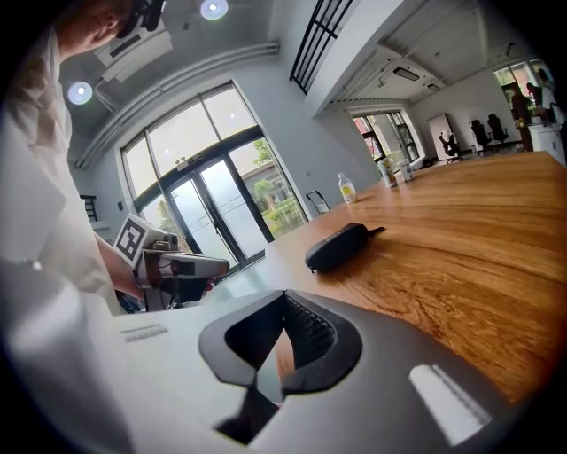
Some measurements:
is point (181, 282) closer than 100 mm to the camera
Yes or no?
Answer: no
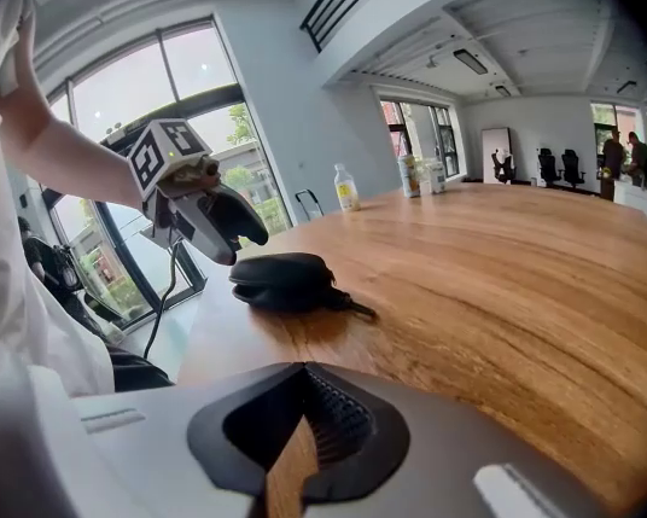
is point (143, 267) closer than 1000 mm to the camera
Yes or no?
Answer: no
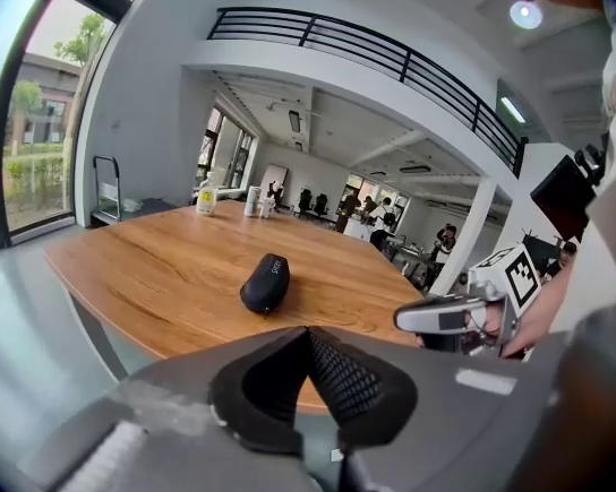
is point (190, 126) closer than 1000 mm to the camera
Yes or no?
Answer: no
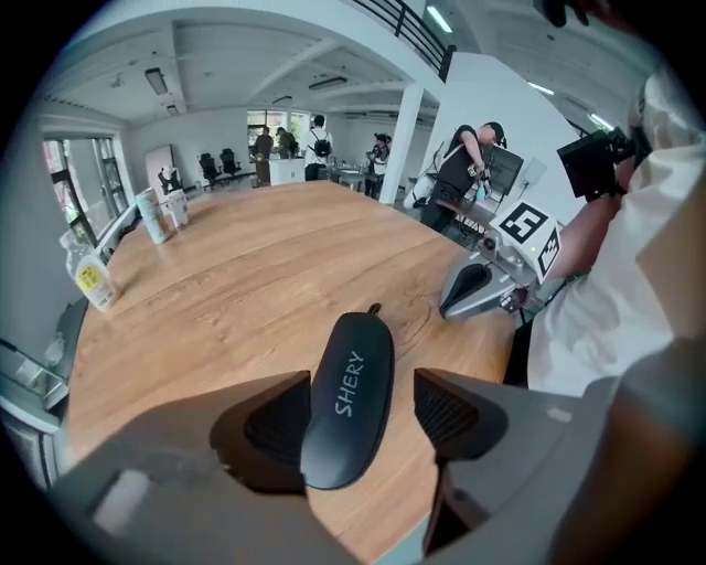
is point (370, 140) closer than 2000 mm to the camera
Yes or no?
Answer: no
